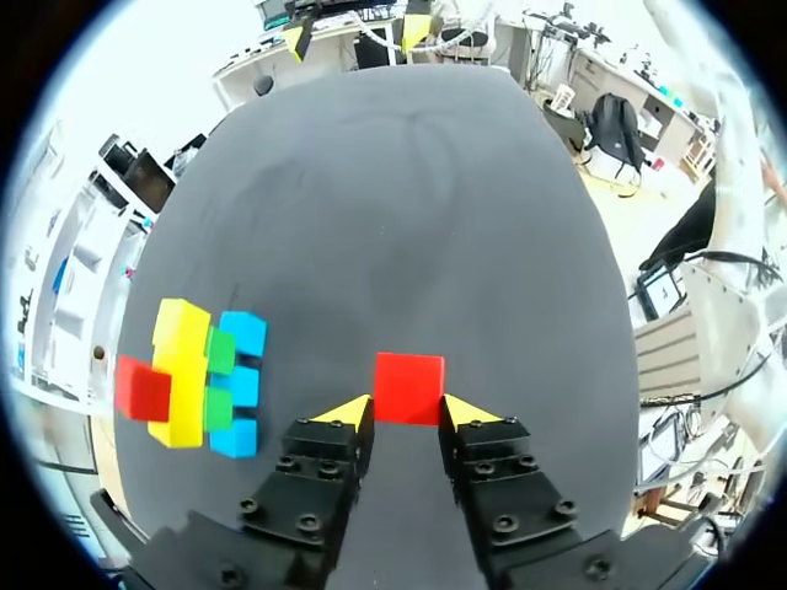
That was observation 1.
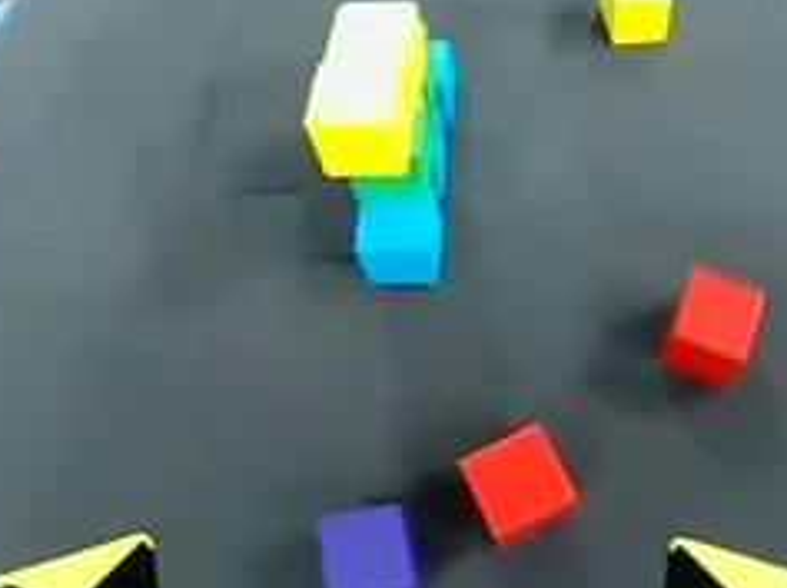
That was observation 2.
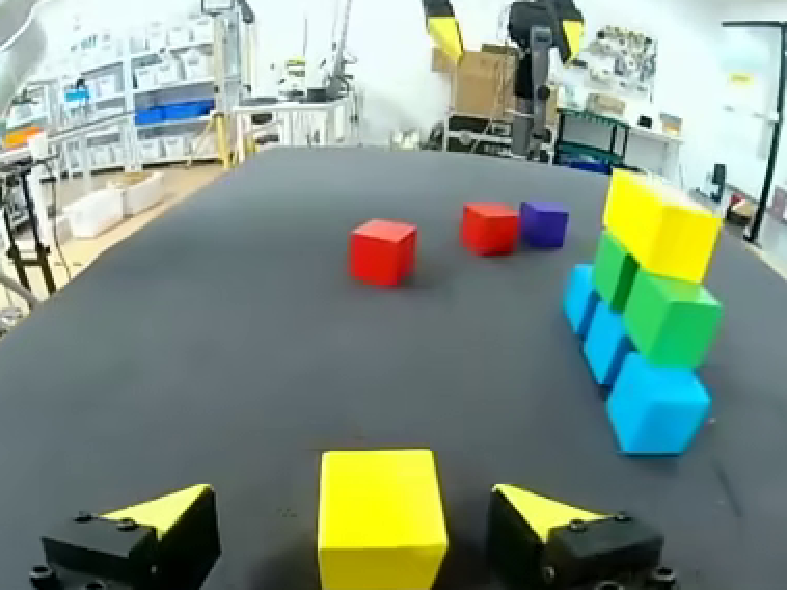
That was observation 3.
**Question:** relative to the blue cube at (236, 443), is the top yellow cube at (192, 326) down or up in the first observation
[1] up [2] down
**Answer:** [1] up

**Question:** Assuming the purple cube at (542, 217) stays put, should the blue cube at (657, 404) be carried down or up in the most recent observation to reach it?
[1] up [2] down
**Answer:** [1] up

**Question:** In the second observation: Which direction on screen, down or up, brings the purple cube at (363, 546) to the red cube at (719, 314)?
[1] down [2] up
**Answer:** [2] up

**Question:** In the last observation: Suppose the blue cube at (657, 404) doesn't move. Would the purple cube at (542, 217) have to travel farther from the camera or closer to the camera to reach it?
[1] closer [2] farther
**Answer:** [1] closer

